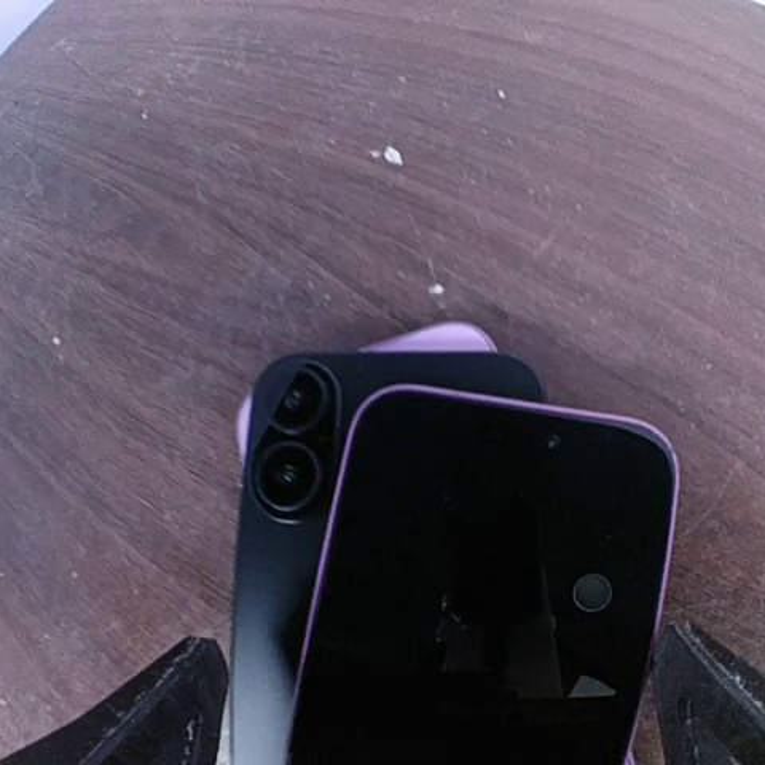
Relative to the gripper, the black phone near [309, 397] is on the left.
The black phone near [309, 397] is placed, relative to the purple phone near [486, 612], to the left in this shot.
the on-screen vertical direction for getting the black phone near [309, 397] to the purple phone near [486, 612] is down
